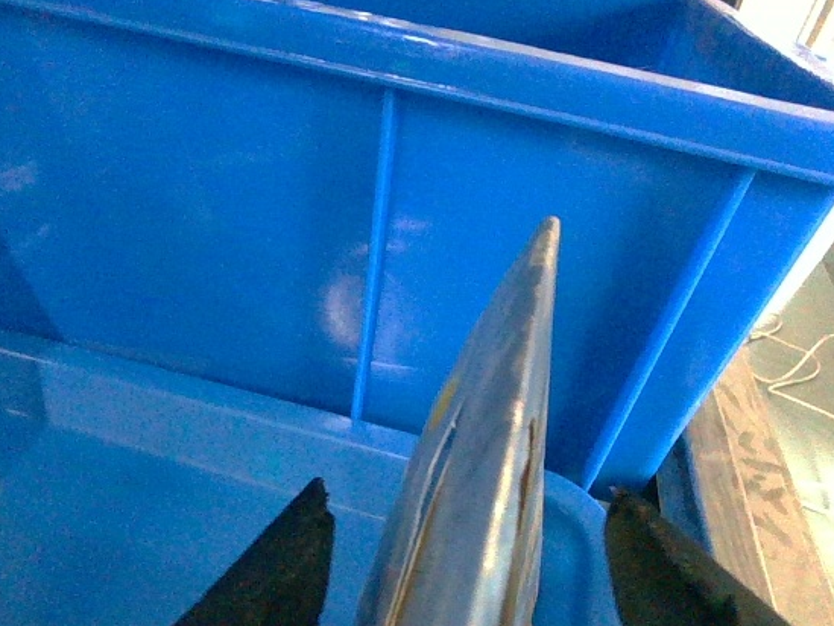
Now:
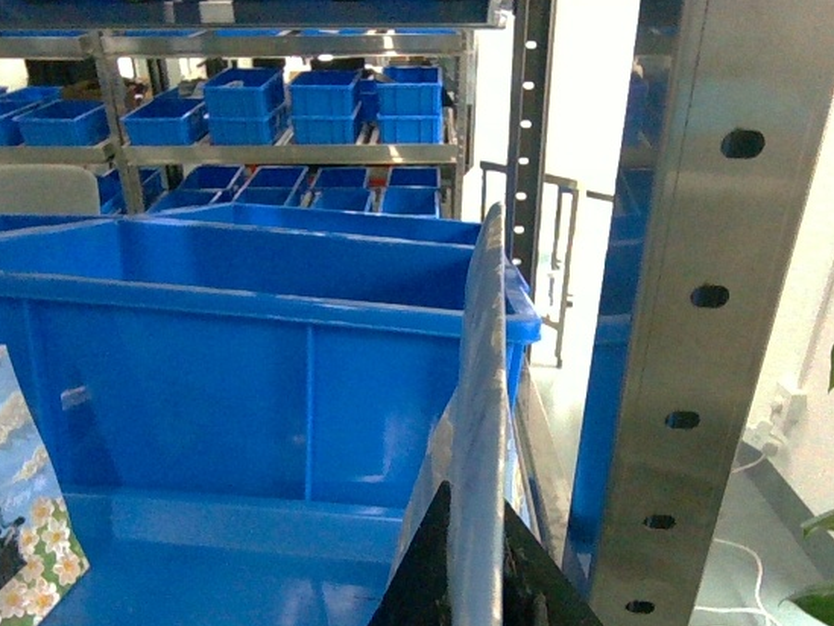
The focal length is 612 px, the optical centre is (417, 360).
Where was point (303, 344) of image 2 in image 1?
[371, 122]
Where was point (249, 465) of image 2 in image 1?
[261, 343]
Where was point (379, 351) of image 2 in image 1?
[538, 166]
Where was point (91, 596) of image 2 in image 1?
out of view
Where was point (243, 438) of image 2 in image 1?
[250, 298]
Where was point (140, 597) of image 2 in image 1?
[66, 556]
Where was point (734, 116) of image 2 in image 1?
out of view
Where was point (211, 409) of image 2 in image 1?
[190, 240]
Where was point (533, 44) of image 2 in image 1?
out of view
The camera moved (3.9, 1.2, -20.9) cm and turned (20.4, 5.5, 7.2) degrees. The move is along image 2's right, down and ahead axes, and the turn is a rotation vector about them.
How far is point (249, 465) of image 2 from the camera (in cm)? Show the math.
In image 1: (261, 343)
Lens distortion: small
Corrected for the turn = (261, 343) rotated by (-20.4, -5.5, -7.2) degrees = (198, 597)
Parallax in y = 597 − 465 = 132 px
Pixels from centre = 597 − 360 = 237 px
Depth = (focal length × move down − pixels from centre × move ahead) ÷ parallax = (612 × 1.2 − 237 × (-20.9)) ÷ 132 = (734.4 − (-4953.3)) ÷ 132 = 5687.7 ÷ 132 = 43.1 cm
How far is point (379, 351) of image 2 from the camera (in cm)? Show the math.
In image 1: (538, 166)
Lens distortion: small
Corrected for the turn = (538, 166) rotated by (-20.4, -5.5, -7.2) degrees = (463, 382)
Parallax in x = 463 − 379 = 84 px
Pixels from centre = 463 − 417 = 46 px
Depth = (focal length × move right − pixels from centre × move ahead) ÷ parallax = (612 × 3.9 − 46 × (-20.9)) ÷ 84 = (2386.8 − (-961.4)) ÷ 84 = 3348.2 ÷ 84 = 39.9 cm
